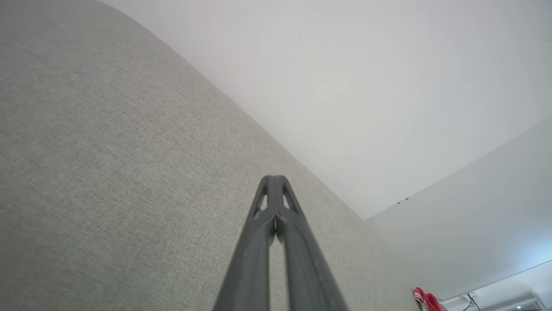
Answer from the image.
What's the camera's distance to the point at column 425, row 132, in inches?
Approximately 26.4 in.
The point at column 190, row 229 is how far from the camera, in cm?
Roughly 19.9 cm.
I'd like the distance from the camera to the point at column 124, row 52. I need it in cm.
The camera is 30.3 cm from the point at column 124, row 52.
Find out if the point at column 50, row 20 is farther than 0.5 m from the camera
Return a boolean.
False
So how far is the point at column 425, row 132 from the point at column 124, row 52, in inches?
Somewhere around 31.4 in.
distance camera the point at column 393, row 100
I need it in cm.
I'd say 62.3 cm.
